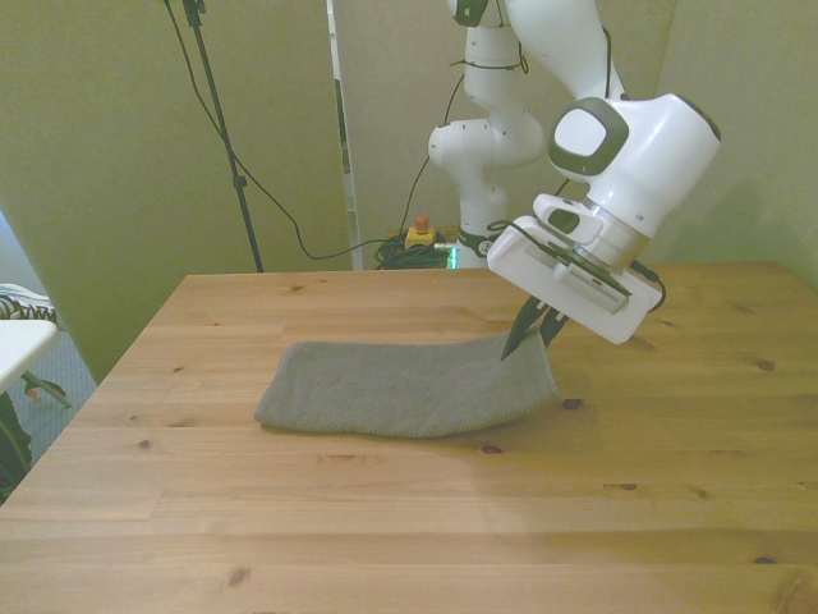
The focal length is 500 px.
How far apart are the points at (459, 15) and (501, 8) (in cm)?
6.7
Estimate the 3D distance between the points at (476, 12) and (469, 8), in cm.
1.2
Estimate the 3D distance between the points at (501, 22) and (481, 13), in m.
0.05
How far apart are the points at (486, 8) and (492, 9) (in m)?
0.01
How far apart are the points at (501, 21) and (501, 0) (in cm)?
4.8
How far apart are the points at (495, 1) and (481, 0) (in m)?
0.03
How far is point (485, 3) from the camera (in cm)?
78.9
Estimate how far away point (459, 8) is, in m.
0.80
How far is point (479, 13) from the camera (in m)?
0.81
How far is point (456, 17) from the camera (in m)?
0.82
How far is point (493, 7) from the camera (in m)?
0.80
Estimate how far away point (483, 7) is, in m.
0.80
